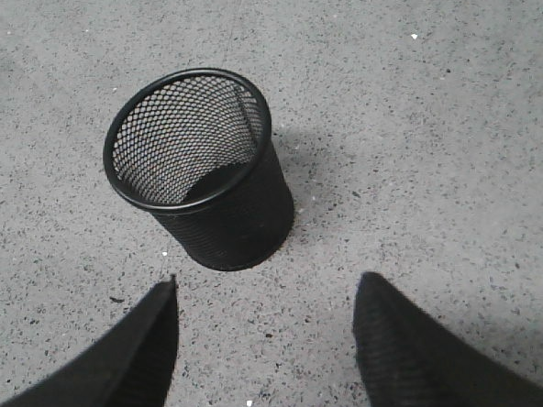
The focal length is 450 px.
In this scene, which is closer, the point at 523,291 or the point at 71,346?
the point at 523,291

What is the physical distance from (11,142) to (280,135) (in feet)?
0.770

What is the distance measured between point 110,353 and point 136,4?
43.8cm

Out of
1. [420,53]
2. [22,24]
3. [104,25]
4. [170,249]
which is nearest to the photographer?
[170,249]

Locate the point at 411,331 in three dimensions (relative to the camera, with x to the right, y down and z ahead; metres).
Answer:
(0.026, 0.023, 0.084)

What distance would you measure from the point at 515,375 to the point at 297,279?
0.209m

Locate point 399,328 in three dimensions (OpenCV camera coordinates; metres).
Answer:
(0.024, 0.023, 0.086)

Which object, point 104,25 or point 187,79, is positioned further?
point 104,25

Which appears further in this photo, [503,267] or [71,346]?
[71,346]

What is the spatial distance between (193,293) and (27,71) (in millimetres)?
293

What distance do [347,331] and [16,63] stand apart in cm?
39.8

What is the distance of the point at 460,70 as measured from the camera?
32.5cm

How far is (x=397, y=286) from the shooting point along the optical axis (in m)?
0.264

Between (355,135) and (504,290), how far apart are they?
0.443 feet

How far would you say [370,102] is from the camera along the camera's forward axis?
1.080 ft

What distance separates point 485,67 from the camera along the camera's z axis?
0.322 metres

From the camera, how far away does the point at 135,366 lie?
0.079 meters

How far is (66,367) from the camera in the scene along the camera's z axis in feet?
0.254

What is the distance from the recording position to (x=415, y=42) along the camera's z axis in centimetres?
34.7

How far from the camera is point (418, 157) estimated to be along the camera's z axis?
30.0cm

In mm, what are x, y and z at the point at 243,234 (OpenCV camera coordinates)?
(-16, 17, 250)

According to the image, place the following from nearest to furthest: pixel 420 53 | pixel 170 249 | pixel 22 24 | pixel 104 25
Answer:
pixel 170 249
pixel 420 53
pixel 104 25
pixel 22 24

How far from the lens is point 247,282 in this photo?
11.15 inches
